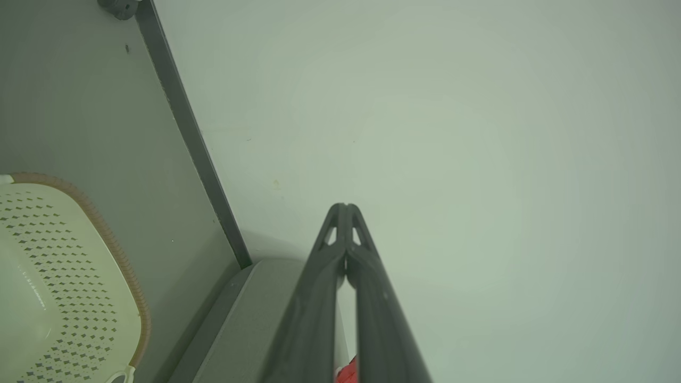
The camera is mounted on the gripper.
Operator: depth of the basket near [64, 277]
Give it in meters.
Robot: Roughly 0.349 meters.
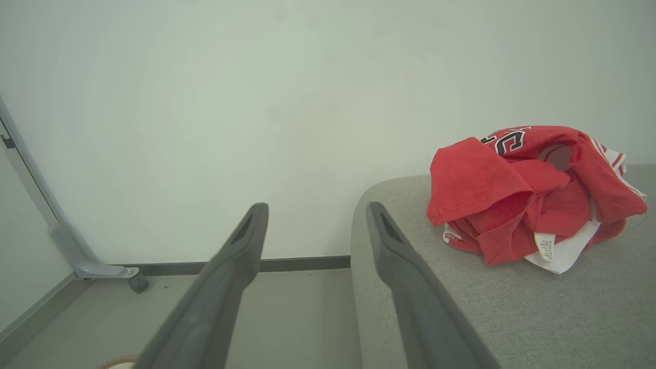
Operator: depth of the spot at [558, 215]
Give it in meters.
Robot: Roughly 0.269 meters.
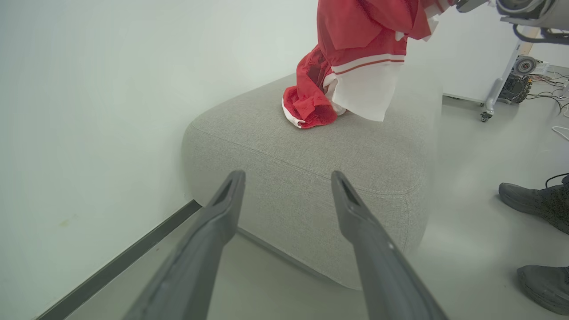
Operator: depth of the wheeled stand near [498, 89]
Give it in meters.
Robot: Roughly 1.298 meters.
